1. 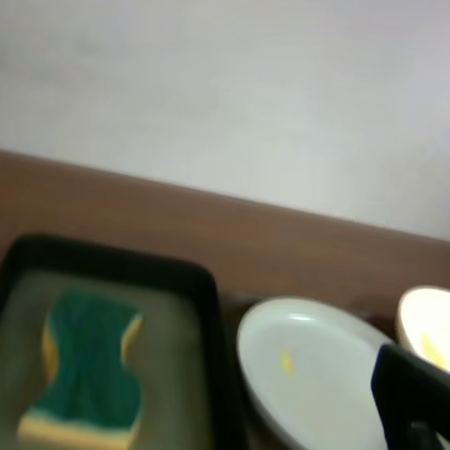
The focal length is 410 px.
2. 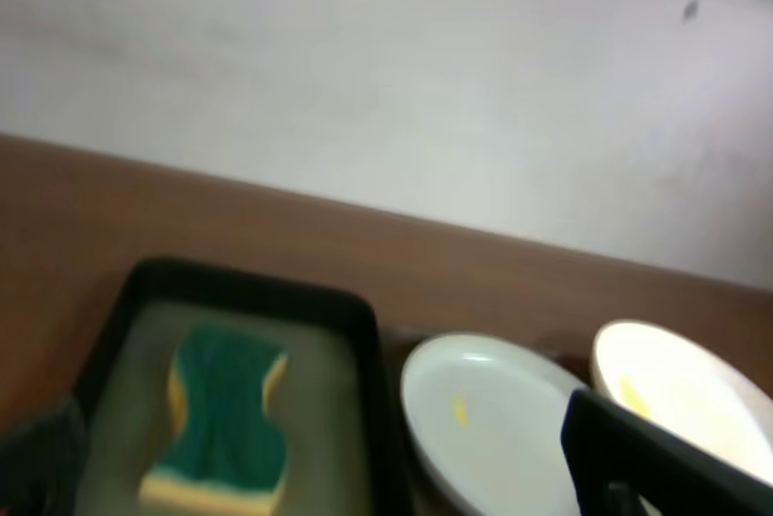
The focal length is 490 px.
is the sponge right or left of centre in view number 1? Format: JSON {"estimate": "left"}
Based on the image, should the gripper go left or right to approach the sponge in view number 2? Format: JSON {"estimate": "left"}
